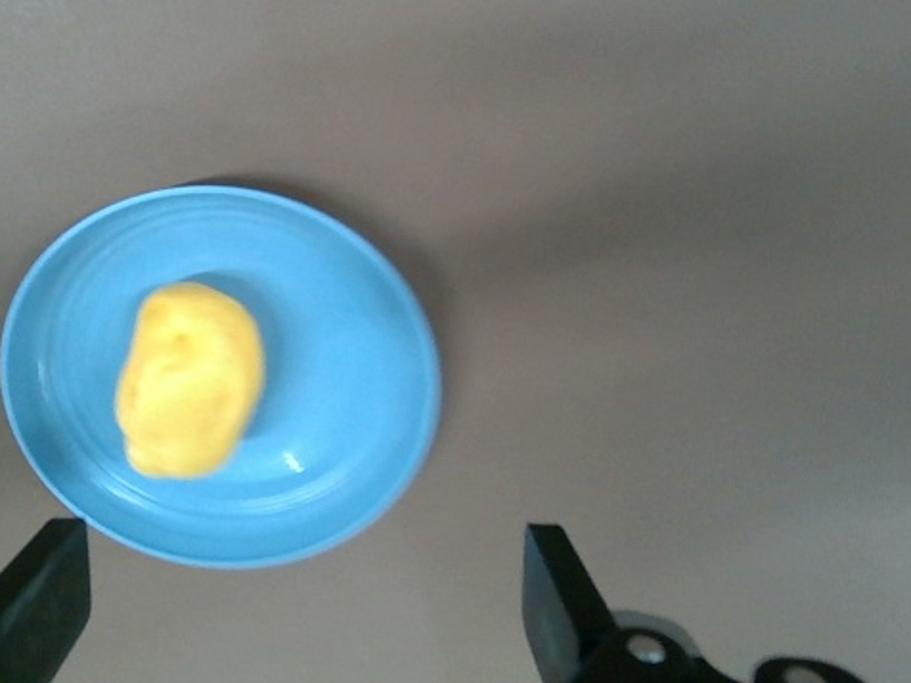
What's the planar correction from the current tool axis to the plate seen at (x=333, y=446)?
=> 2 millimetres to the left and 51 millimetres down.
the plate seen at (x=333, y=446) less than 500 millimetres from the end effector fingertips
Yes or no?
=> Yes.
